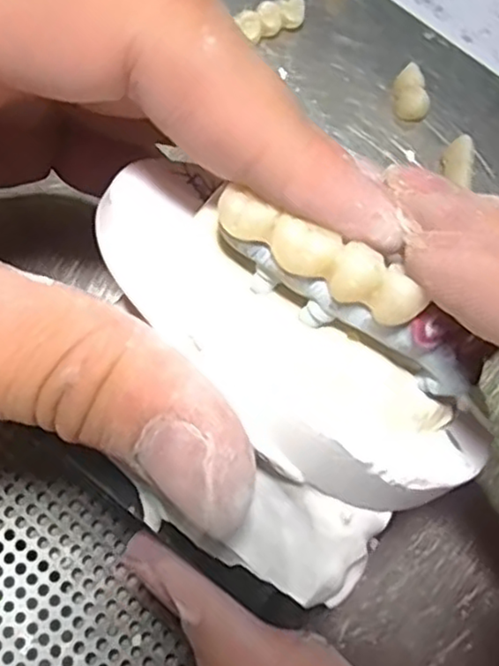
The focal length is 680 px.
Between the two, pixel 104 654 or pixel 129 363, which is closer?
pixel 129 363

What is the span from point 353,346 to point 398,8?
13.4 centimetres

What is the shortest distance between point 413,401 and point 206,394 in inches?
1.40

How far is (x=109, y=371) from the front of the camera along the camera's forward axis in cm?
9.2

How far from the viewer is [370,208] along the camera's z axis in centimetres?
9.5

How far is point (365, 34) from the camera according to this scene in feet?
0.632

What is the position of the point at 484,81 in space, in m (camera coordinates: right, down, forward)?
(0.067, -0.073, 0.192)

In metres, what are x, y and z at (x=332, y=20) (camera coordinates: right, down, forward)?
(0.024, -0.092, 0.193)

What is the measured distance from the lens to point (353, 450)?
0.097 meters

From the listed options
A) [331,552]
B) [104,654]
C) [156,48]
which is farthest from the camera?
[104,654]

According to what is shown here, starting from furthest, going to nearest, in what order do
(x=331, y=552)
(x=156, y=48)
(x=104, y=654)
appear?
(x=104, y=654) → (x=331, y=552) → (x=156, y=48)

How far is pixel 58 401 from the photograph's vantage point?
0.094 meters

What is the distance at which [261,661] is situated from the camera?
0.359 ft

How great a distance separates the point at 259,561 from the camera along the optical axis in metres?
0.109

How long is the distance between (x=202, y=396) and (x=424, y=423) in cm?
3.9

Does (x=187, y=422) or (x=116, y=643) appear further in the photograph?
(x=116, y=643)

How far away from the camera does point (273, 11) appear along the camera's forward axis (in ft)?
0.607

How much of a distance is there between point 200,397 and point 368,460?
26 millimetres

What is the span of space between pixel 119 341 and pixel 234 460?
0.022 m

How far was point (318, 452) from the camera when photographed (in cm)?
9.7

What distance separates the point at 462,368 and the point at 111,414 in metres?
0.052

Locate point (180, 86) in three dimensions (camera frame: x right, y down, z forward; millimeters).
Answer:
(-9, -33, 87)

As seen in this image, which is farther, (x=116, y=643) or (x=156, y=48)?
(x=116, y=643)
